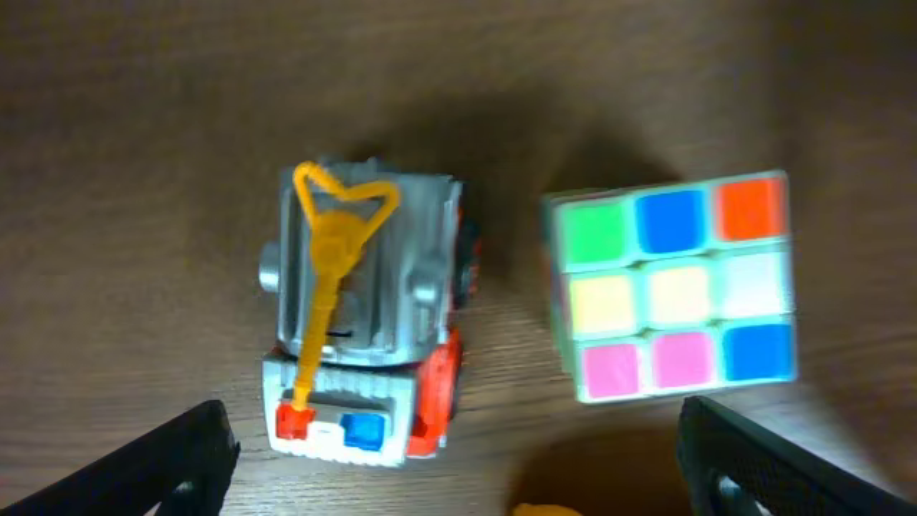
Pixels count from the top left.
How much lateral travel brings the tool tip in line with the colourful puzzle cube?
5.4 centimeters right
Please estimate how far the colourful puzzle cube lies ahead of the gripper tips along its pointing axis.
3.6 centimeters
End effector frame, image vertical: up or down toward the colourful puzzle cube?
up
